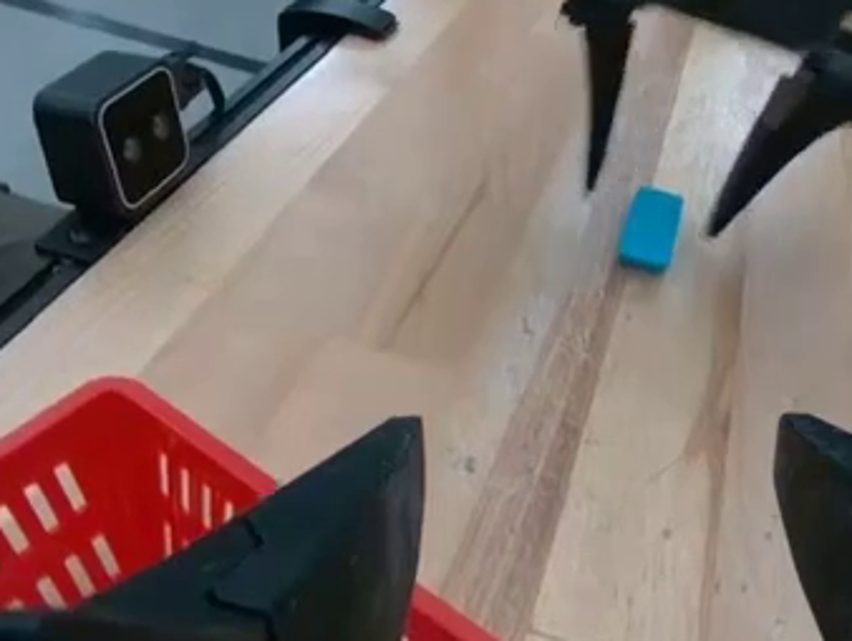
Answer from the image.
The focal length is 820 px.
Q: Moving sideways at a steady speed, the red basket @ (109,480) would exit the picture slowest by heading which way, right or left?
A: right
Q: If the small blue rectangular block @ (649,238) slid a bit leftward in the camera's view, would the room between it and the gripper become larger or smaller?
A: smaller
